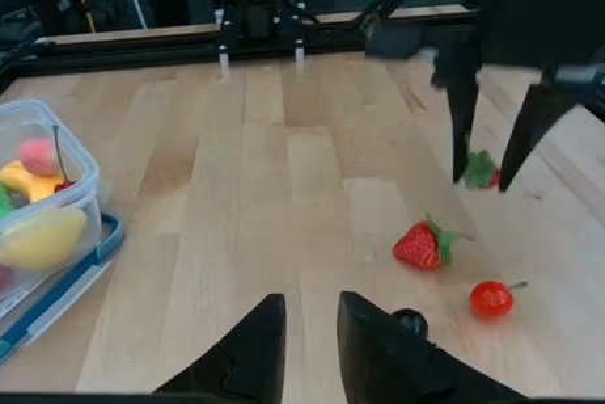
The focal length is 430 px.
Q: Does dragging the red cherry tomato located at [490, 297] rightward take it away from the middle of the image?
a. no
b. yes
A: b
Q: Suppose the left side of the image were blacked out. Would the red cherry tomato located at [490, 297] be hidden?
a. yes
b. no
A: b
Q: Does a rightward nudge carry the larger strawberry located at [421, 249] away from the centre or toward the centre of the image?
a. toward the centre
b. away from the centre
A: b
